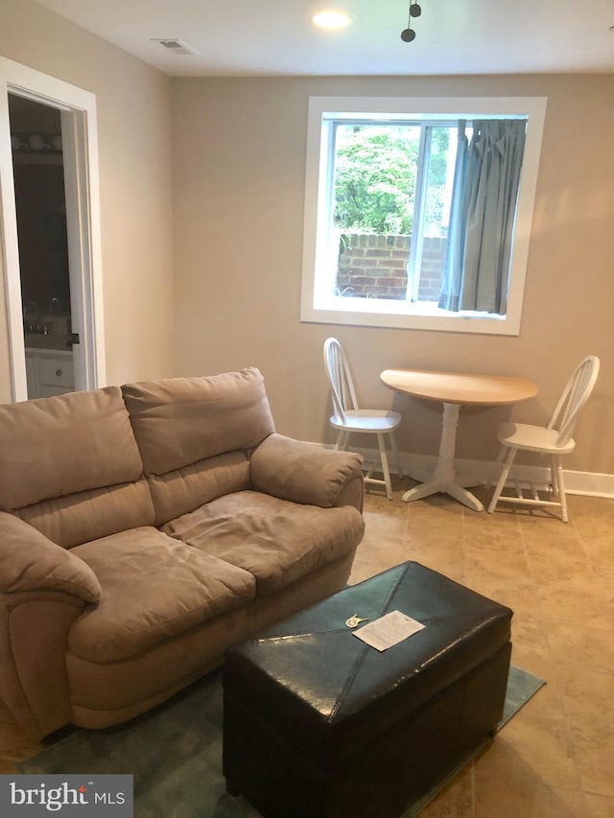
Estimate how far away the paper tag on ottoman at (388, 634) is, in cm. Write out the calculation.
Edges: (352, 634), (424, 627)
Physical span ~ 20.3 cm
Apparent span = sqrt((424 - 352)**2 + (634 - 627)**2) = 72 px
Focal length ~ 620 px
Depth = focal length * physical span / apparent span = 620 * 20.3 / 72 = 174.8 cm
